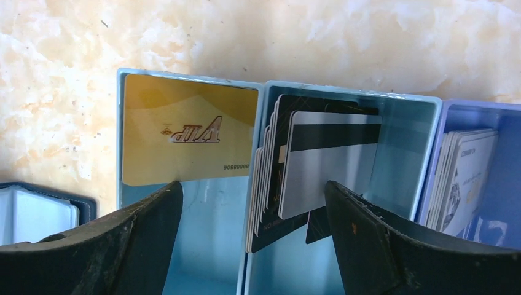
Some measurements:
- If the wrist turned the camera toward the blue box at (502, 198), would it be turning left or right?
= right
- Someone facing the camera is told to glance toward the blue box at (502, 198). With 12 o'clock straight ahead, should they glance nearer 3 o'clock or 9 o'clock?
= 9 o'clock
